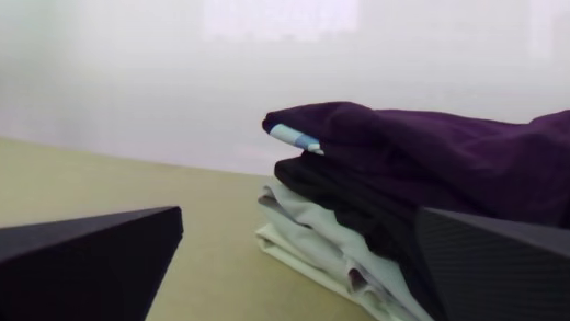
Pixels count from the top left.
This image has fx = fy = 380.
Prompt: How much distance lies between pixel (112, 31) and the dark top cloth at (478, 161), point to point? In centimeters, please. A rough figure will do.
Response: Roughly 78 cm.

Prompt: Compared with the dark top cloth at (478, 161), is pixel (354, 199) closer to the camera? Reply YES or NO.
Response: NO.

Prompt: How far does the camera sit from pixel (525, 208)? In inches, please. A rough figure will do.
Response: Roughly 7 in.

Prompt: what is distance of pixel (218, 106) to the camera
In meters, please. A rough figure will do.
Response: Roughly 0.72 m.

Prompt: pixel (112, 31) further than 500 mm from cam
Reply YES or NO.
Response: YES.

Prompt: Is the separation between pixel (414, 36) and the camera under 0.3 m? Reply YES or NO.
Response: NO.

